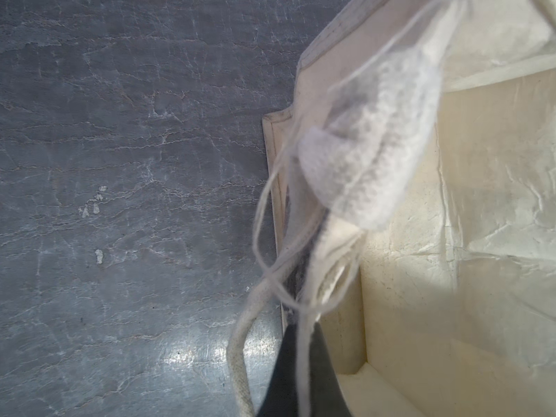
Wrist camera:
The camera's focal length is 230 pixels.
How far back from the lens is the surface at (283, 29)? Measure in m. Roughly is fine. 0.33
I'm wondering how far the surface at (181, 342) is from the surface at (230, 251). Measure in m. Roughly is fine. 0.11
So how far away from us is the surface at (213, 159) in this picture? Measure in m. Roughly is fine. 0.30
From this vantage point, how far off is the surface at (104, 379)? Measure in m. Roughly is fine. 0.26
